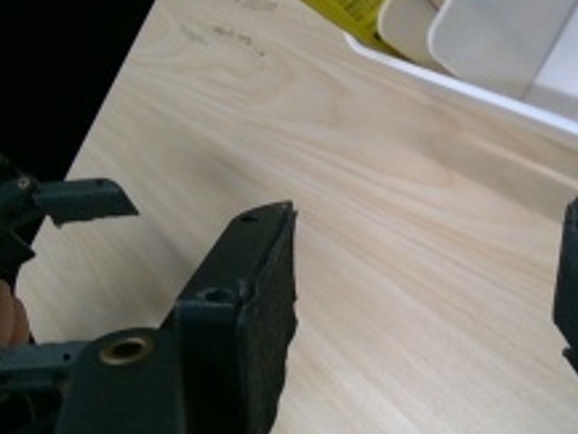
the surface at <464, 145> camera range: 232 mm
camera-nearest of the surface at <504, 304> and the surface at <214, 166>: The surface at <504, 304>
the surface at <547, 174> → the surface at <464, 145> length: 40 mm
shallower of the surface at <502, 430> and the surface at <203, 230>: The surface at <502, 430>
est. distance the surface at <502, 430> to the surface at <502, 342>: 29 mm
